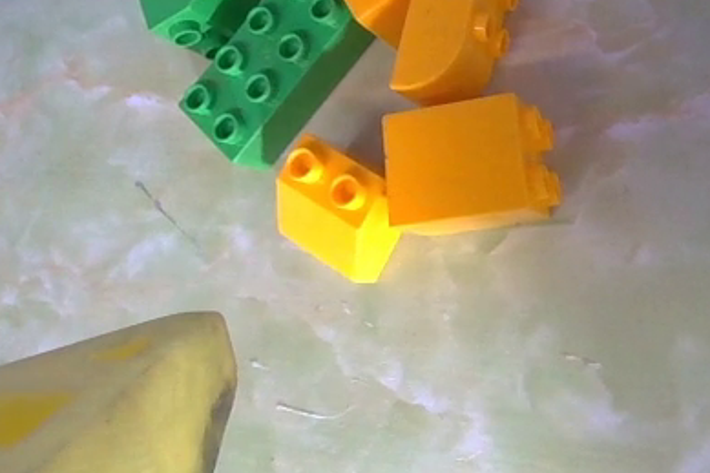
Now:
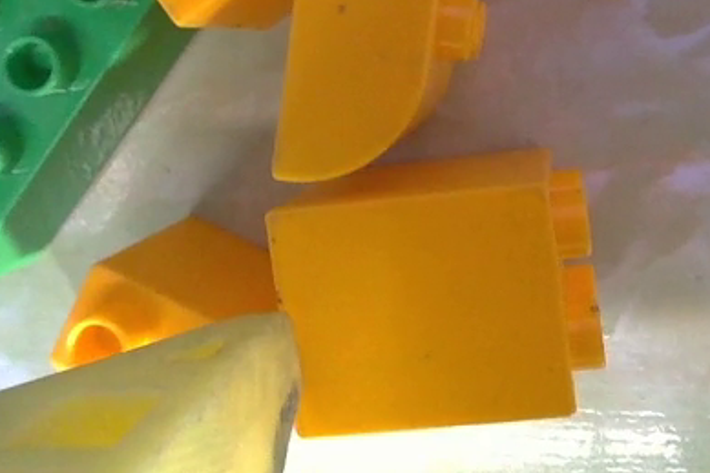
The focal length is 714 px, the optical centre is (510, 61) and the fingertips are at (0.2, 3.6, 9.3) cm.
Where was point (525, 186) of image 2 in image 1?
[507, 94]
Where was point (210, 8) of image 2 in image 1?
[372, 13]
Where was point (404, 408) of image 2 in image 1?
[443, 204]
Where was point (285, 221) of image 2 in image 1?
[392, 119]
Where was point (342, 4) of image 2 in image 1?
[428, 9]
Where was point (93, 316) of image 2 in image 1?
[302, 148]
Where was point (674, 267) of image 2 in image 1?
[611, 184]
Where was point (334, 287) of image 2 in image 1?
[413, 145]
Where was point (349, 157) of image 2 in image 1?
[424, 79]
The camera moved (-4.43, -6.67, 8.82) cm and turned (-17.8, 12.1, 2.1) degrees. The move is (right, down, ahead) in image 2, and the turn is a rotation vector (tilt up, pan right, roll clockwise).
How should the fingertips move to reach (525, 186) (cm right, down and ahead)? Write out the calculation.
Same point in image 1: (507, 94)
Lens distortion: small
Without the rotation = (507, 94) rotated by (17.8, -12.1, -2.1) degrees = (347, -132)
Disparity in y = -132 - 186 = -318 px
Pixels from centre = -132 - 61 = -193 px
Depth = (focal length × move down - pixels from centre × move ahead) / disparity = (714 × (-6.67) - (-193) × 8.82) / (-318) = (-4762.38 - (-1702.26)) / (-318) = -3060.12 / (-318) = 9.6 cm
Right of the camera = (x - centre x) × depth / focal length = (525 - 510) × 9.6 / 714 = 0.2 cm
Down from the camera = (y - centre y) × depth / focal length = (186 - 61) × 9.6 / 714 = 1.7 cm
From the fingertips = (right, down, depth) - fingertips = (0.2, 1.7, 9.6) - (0.2, 3.6, 9.3) = (0.0, -1.9, 0.3) cm
Would closing now pinch that exact spot? maybe
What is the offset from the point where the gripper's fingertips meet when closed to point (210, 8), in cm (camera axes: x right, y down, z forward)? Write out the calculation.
Same point in image 1: (372, 13)
Lens distortion: small
Without the rotation = (372, 13) rotated by (17.8, -12.1, -2.1) degrees = (181, -226)
Disparity in y = -226 - 8 = -234 px
Pixels from centre = -226 - 61 = -287 px
Depth = (focal length × move down - pixels from centre × move ahead) / disparity = (714 × (-6.67) - (-287) × 8.82) / (-234) = (-4762.38 - (-2531.34)) / (-234) = -2231.04 / (-234) = 9.5 cm
Right of the camera = (x - centre x) × depth / focal length = (210 - 510) × 9.5 / 714 = -4.0 cm
Down from the camera = (y - centre y) × depth / focal length = (8 - 61) × 9.5 / 714 = -0.7 cm
From the fingertips = (right, down, depth) - fingertips = (-4.0, -0.7, 9.5) - (0.2, 3.6, 9.3) = (-4.2, -4.3, 0.2) cm
Would closing now pinch that exact spot? no
